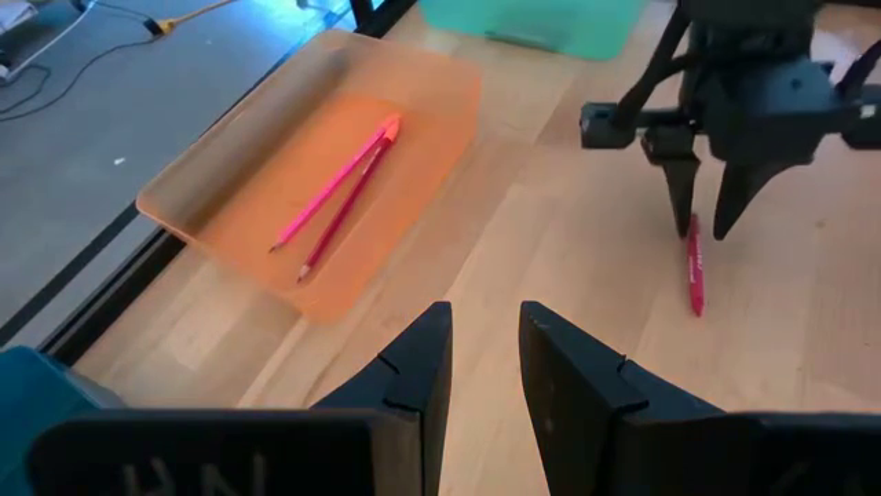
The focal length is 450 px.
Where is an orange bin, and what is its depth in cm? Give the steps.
Position in the image: (234, 190)
Opposite edges: (232, 266), (399, 46)
Span in pixels = √((399 − 232)² + (266 − 46)²) = 276 px
Real span ≈ 25.5 cm
Distance = focal length × real span ÷ span in pixels = 450 × 25.5 ÷ 276 = 41.6 cm
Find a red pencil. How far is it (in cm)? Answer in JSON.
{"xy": [383, 145], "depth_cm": 43.6}
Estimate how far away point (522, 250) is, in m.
0.36
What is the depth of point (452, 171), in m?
0.41
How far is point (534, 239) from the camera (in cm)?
36.5
